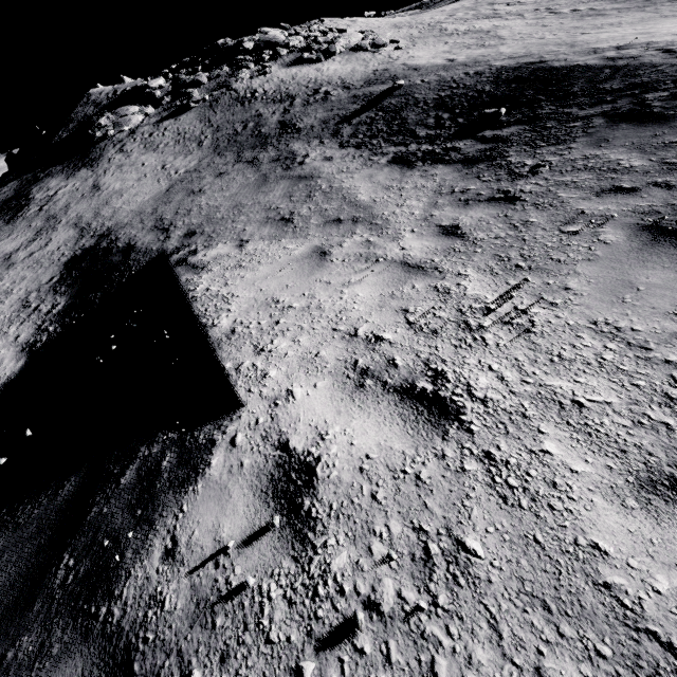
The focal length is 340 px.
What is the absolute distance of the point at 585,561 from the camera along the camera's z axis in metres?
1.49

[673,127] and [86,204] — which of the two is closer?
[673,127]

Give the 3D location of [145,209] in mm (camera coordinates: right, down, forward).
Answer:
(-6153, -4096, 10789)

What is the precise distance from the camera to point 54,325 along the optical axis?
302 inches

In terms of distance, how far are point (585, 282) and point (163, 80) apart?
86.6ft

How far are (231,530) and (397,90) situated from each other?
14.6m

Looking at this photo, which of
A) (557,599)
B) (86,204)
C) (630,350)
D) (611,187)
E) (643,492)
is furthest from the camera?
(86,204)

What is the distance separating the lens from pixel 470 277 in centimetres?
371

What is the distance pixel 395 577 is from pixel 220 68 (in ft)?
86.4

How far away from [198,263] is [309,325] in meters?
3.90

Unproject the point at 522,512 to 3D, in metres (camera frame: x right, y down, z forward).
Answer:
(0.91, 0.86, 1.68)

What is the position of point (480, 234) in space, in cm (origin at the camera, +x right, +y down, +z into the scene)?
(188, -137, 446)

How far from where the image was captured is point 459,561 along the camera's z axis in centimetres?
158

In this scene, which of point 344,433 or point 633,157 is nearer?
point 344,433

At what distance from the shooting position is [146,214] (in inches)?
412

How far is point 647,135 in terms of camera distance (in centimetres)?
504

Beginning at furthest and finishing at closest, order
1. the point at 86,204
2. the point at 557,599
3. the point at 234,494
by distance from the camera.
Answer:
the point at 86,204
the point at 234,494
the point at 557,599

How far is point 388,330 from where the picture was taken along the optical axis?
10.2 ft

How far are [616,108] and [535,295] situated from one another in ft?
19.2

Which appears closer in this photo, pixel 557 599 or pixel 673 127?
pixel 557 599

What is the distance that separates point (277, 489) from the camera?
204cm

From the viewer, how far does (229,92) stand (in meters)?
17.5

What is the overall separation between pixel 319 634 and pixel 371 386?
4.77ft
